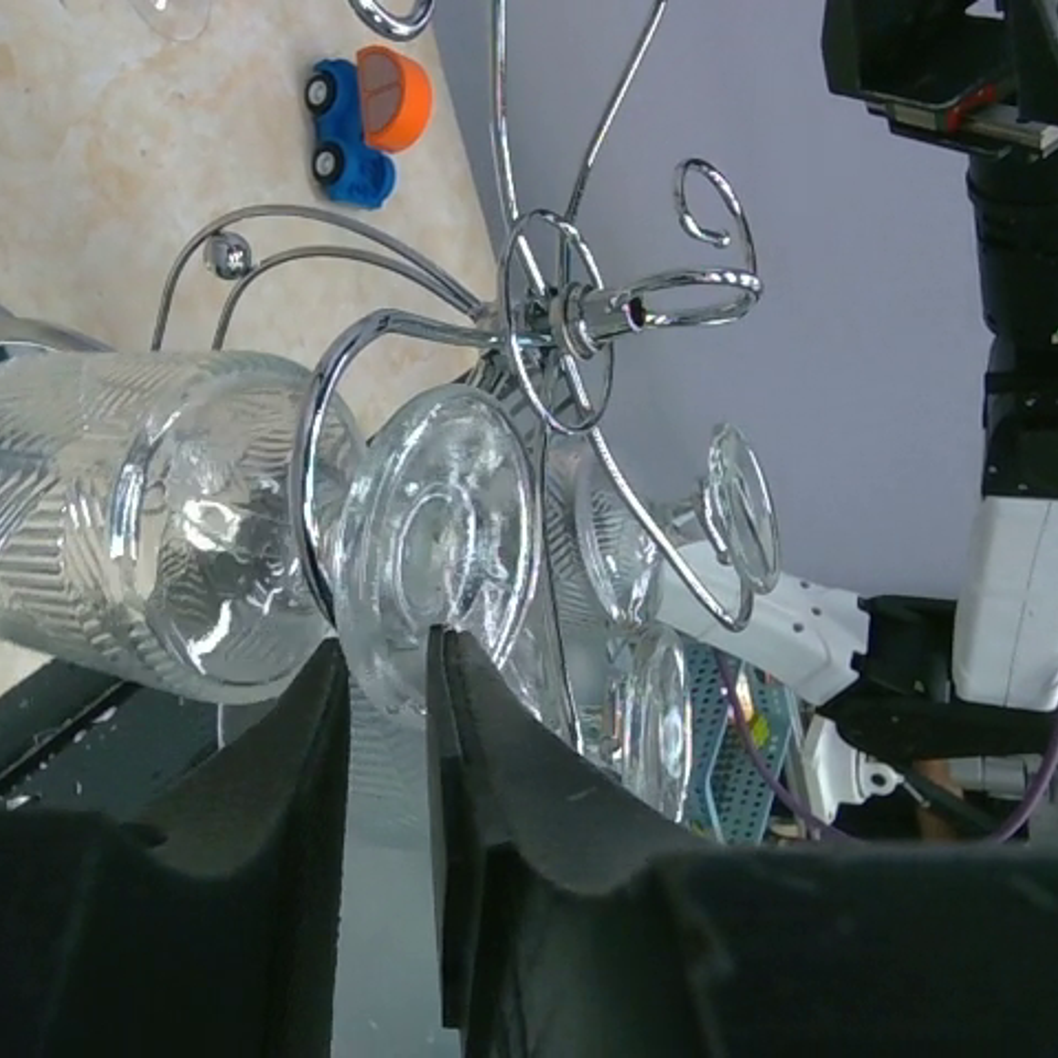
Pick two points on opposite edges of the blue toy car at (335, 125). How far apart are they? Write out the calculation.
Real span ≈ 10.1 cm
Edges: (313, 67), (368, 208)
Span in the image = √((368 - 313)² + (208 - 67)²) = 151 px
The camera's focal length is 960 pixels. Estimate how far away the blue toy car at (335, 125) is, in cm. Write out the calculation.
Distance = focal length × real span / span in the image = 960 × 10.1 / 151 = 64.2 cm
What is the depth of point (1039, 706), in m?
0.54
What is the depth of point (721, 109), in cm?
76.9
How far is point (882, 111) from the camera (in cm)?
37.0
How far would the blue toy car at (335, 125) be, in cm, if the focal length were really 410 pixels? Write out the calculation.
Distance = focal length × real span / span in the image = 410 × 10.1 / 151 = 27.4 cm
